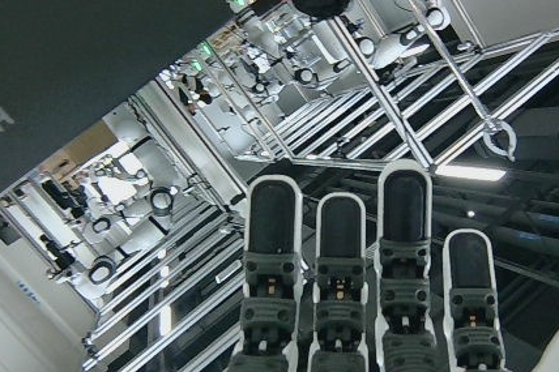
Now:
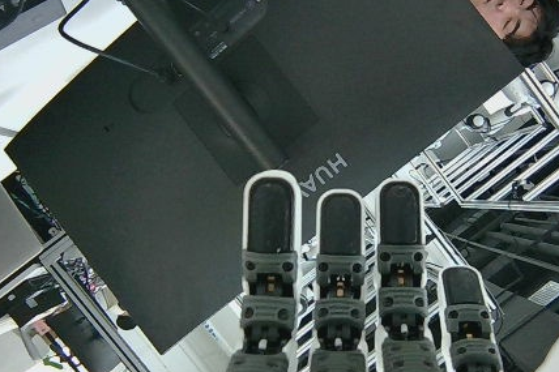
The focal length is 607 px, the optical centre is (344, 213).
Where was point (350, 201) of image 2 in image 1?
moved
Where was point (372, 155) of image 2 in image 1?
[47, 111]
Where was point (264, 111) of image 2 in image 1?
out of view
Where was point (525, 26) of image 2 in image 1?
out of view
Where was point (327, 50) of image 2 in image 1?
out of view
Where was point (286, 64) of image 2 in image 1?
out of view
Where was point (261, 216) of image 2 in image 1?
moved
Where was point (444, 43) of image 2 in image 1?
out of view
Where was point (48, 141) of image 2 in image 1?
out of view
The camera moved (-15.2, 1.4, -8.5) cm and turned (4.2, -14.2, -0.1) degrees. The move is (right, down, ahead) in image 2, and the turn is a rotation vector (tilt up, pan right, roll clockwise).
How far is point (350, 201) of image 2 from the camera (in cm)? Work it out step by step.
Match in image 1: it moved, so can't triangulate
Depth by eye ≈ 22.0 cm
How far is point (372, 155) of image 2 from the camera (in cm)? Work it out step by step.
Match in image 1: (47, 111)
Lens distortion: small
With the camera's turn undone = (47, 111) rotated by (-4.2, 14.2, 0.1) degrees = (218, 163)
Disparity in x = 218 - 372 = -154 px
Pixels from centre = 218 - 344 = -126 px
Depth = (focal length * move right - pixels from centre * move ahead) / disparity = (607 * (-15.2) - (-126) * (-8.5)) / (-154) = (-9226.4 - 1071) / (-154) = -10297.4 / (-154) = 66.9 cm
